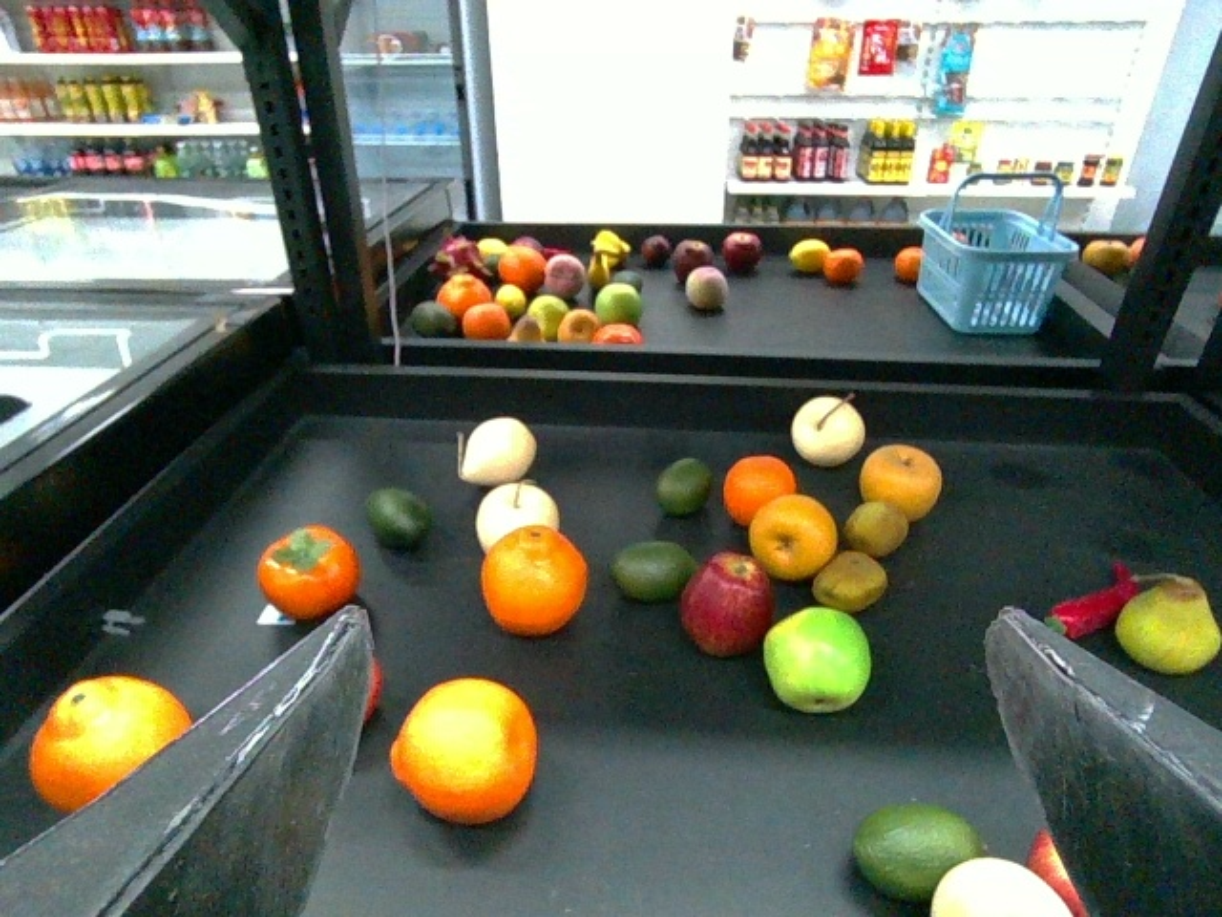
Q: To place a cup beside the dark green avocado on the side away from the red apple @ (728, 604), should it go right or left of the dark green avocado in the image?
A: left
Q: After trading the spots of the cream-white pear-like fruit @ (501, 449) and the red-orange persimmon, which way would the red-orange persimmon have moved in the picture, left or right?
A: right
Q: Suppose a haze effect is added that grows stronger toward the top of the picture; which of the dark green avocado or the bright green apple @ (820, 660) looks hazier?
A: the dark green avocado
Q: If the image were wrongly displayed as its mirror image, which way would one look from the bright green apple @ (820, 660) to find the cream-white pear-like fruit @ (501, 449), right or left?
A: right
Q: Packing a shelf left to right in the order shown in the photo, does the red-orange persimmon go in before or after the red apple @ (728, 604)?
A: before
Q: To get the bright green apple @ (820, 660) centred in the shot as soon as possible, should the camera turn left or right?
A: right
